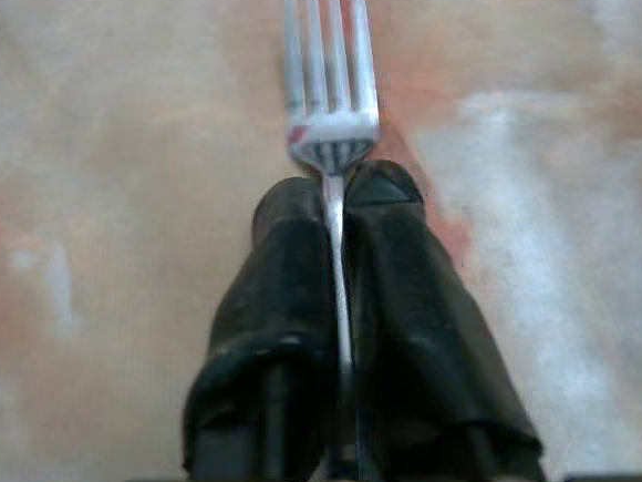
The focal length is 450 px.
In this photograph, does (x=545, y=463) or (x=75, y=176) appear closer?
(x=545, y=463)

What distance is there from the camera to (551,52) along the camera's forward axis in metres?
0.113

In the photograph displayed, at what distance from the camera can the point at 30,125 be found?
120mm

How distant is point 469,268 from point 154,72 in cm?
9.7

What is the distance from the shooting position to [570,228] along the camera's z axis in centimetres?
9.7

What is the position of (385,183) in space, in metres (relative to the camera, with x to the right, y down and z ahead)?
(0.013, -0.012, 0.092)

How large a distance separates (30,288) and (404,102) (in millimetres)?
98

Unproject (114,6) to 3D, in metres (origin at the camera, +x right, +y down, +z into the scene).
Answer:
(-0.065, -0.074, 0.141)

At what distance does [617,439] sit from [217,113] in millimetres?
110

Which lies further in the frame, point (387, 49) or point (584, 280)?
point (387, 49)

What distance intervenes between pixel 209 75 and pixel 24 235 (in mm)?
60

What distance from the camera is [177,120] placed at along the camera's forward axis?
0.373 ft

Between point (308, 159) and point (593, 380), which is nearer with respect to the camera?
point (593, 380)

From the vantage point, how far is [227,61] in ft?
0.389

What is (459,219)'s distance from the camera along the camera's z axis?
0.101 m

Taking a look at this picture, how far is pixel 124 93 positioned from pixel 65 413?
0.081m

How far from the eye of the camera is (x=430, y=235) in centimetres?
8.1

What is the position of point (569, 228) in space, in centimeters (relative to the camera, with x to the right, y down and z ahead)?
(5.4, -0.3, 9.7)

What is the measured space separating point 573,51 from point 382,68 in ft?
0.158

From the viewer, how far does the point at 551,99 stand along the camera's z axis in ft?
0.363

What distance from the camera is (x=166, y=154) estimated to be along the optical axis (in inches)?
4.31
